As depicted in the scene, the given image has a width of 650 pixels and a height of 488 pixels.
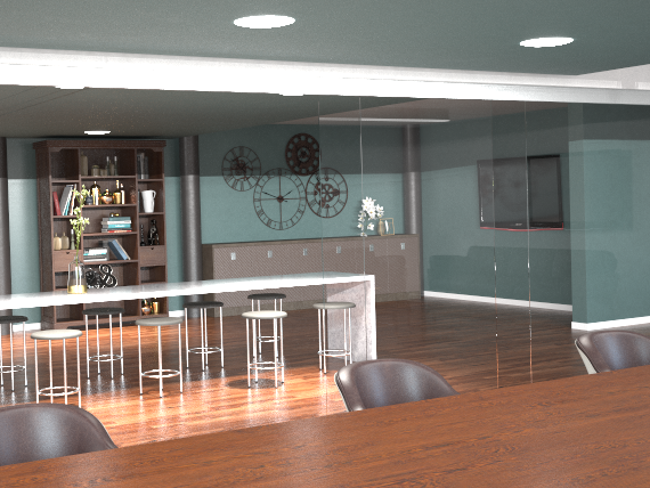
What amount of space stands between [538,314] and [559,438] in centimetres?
409

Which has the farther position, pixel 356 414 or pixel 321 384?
pixel 321 384

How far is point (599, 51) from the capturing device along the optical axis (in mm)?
5418

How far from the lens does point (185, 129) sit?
9980 mm

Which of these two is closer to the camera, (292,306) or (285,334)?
(285,334)

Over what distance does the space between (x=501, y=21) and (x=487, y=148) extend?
6.50ft

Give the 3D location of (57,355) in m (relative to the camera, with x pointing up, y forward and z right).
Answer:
(-0.98, 8.73, -2.34)

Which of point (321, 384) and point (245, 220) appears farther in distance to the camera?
point (245, 220)

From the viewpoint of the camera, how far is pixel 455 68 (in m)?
5.91

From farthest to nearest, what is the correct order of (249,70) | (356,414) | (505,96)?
1. (505,96)
2. (249,70)
3. (356,414)

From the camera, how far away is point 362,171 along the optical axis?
18.8ft

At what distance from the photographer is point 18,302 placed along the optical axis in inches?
250

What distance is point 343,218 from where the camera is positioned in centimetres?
569

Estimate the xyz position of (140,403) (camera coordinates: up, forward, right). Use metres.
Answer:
(-1.04, 6.58, -1.21)

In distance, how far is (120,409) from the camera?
20.9 feet

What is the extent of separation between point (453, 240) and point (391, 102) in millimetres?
922

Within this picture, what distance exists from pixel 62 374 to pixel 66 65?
365 centimetres

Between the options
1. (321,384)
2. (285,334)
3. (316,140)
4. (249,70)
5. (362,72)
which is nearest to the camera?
(249,70)

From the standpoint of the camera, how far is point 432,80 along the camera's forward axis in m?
5.89

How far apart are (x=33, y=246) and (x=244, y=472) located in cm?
885

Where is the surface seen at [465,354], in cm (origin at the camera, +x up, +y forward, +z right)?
(-66, 620, 84)

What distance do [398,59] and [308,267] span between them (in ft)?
22.2

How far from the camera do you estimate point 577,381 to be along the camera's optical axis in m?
3.26
